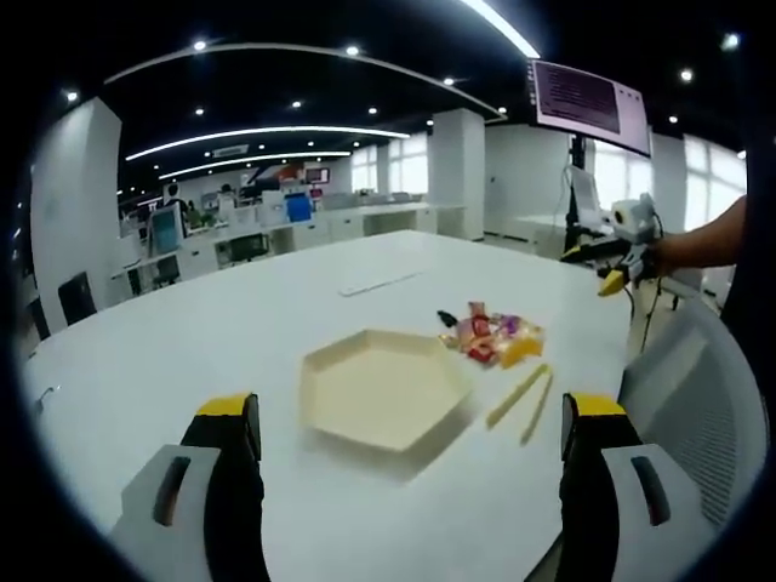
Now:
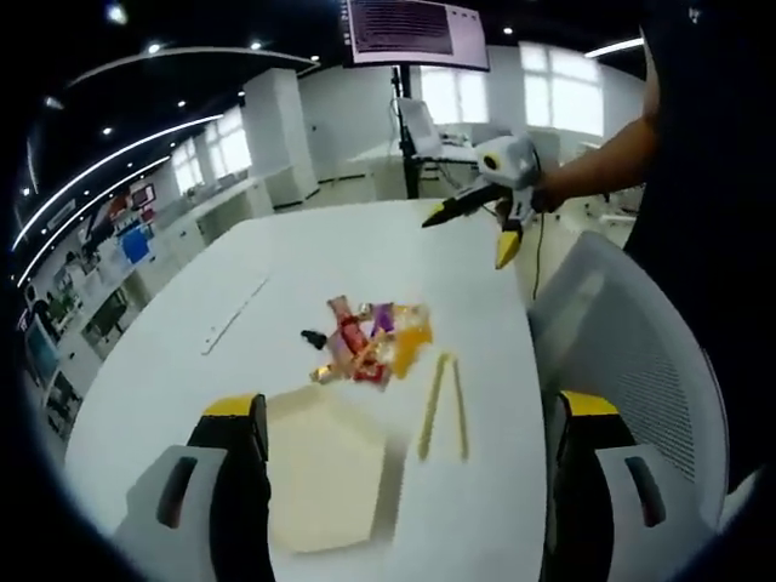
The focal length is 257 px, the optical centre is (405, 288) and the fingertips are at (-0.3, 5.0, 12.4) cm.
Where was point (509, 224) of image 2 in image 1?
[619, 266]
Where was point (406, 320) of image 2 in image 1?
[528, 332]
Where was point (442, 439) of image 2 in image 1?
[510, 422]
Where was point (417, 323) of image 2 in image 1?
[536, 337]
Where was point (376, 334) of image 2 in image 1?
[499, 330]
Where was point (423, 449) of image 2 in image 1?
[492, 422]
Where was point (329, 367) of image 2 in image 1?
[450, 338]
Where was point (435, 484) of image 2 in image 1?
[488, 449]
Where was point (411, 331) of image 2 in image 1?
[528, 341]
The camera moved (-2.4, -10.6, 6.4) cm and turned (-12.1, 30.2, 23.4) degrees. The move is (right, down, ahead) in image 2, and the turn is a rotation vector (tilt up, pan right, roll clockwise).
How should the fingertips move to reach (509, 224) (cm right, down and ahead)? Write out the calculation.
Same point in image 1: (619, 266)
Lens distortion: too large to triangulate
Estimated depth ≈ 29.6 cm
Right of the camera ≈ 13.0 cm
Down from the camera ≈ -7.9 cm
From the fingertips = (right, down, depth) − fingertips = (13.0, -7.9, 29.6) − (-0.3, 5.0, 12.4) = (13.3, -12.9, 17.2) cm
Between the fingers? no
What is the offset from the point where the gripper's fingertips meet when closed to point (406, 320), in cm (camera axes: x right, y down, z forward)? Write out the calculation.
Same point in image 1: (528, 332)
Lens distortion: small
With the camera's turn undone = (528, 332) rotated by (12.1, -30.2, -23.4) degrees = (383, 255)
Disparity in y = 255 − 320 = -65 px
Pixels from centre = 255 − 288 = -33 px
Depth = (focal length × move down − pixels from centre × move ahead) / disparity = (257 × (-10.6) − (-33) × 6.4) / (-65) = (-2724.2 − (-211.2)) / (-65) = -2513 / (-65) = 38.7 cm
Right of the camera = (x − centre x) × depth / focal length = (406 − 405) × 38.7 / 257 = 0.2 cm
Down from the camera = (y − centre y) × depth / focal length = (320 − 288) × 38.7 / 257 = 4.8 cm
From the fingertips = (right, down, depth) − fingertips = (0.2, 4.8, 38.7) − (-0.3, 5.0, 12.4) = (0.5, -0.2, 26.3) cm
Between the fingers? no
